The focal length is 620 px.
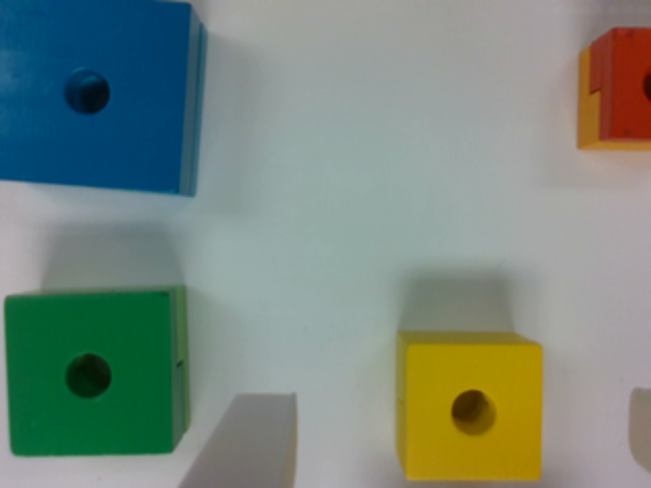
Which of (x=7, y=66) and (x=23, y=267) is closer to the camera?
(x=7, y=66)

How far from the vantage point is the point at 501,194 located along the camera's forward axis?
257 mm

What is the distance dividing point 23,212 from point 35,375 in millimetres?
69

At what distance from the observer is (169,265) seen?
0.845 ft

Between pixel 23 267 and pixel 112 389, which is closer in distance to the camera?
pixel 112 389

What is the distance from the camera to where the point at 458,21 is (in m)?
0.255

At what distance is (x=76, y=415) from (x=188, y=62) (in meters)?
0.136

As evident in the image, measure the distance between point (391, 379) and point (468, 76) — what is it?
5.06 inches

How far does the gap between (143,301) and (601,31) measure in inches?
8.27

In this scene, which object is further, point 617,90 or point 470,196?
point 470,196

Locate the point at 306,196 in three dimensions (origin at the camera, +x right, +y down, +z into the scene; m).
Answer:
(-0.009, -0.019, 0.257)

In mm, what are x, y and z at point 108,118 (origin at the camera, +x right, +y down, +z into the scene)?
(-79, -45, 227)

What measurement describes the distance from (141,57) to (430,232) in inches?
5.12

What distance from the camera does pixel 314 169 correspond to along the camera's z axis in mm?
257

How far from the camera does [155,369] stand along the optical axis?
0.229m

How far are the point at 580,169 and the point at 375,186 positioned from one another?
0.084 m

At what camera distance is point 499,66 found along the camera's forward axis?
256 mm

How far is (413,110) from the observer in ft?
0.841

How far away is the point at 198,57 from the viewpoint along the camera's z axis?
0.797 ft

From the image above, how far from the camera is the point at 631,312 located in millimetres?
259

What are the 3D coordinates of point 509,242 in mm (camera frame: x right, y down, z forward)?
(75, 0, 258)
